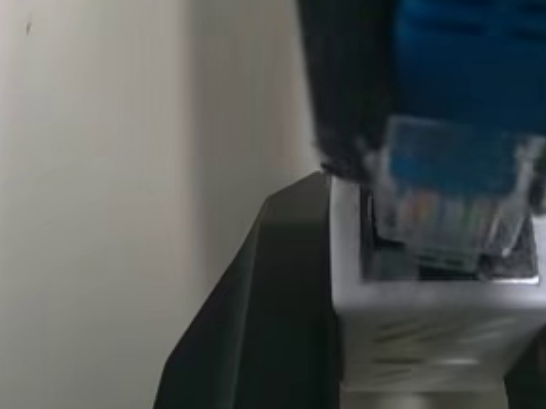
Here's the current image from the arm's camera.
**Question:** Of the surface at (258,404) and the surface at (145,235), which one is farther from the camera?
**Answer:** surface at (145,235)

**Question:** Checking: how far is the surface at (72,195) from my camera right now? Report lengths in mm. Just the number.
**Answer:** 108

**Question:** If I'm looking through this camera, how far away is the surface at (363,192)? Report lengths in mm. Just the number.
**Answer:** 70

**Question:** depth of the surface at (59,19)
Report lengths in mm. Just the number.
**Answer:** 119

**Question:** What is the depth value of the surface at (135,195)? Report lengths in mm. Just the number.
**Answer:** 107

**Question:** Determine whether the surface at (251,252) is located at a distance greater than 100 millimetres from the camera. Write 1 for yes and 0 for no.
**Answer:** 0

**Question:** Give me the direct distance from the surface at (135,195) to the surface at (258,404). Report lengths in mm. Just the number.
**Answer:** 52

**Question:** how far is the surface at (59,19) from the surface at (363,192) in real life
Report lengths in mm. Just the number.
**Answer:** 70

